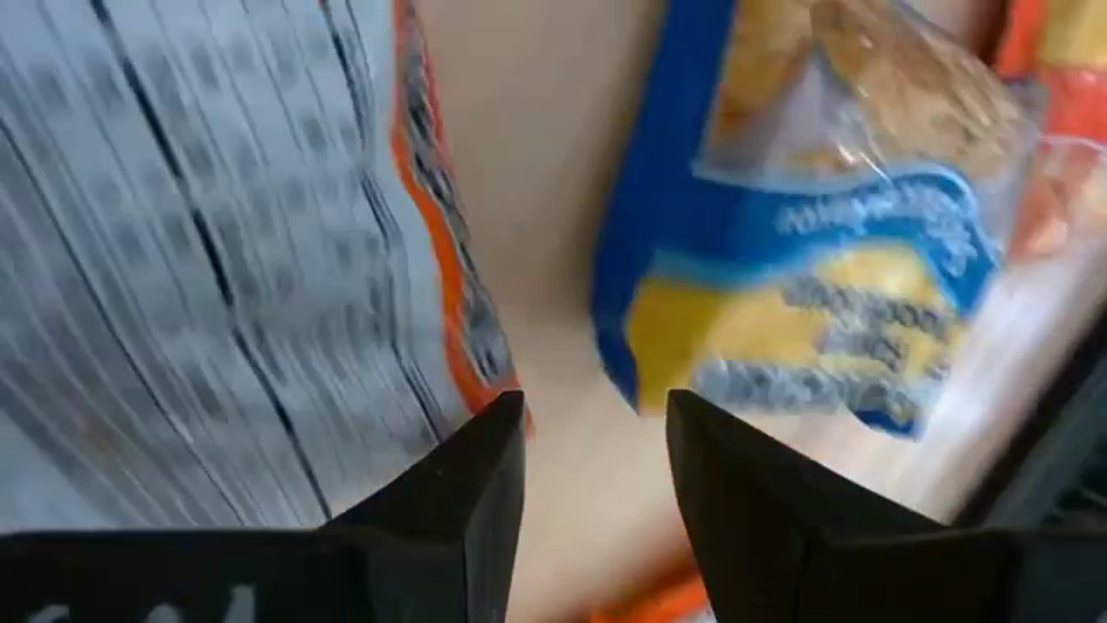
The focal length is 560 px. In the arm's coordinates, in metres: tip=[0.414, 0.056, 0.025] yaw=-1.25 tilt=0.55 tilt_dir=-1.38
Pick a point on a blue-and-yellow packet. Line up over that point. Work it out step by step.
Blue-and-yellow packet: at (813, 244)
Going straight down, the gripper lands at: (518, 339)
Gap right in the picture ≈ 0.043 m
Gap up in the picture ≈ 0.029 m
Picture right, in the arm's axes = (cos(yaw), sin(yaw)) = (cos(-1.25), sin(-1.25)) = (0.315, -0.949)
Picture up, in the arm's axes = (-sin(yaw), cos(yaw)) = (0.949, 0.315)
Move = gap right * picture right + gap up * picture up = 0.043 * (0.315, -0.949) + 0.029 * (0.949, 0.315) = (0.041, -0.032) m
New position = tip + move = (0.414, 0.056) + (0.041, -0.032) = (0.455, 0.024) m
Distance to move = sqrt(0.041^2 + (-0.032)^2) = 0.052 m
Lined up already (within 0.02 m)? 0.052 >= 0.02, so no
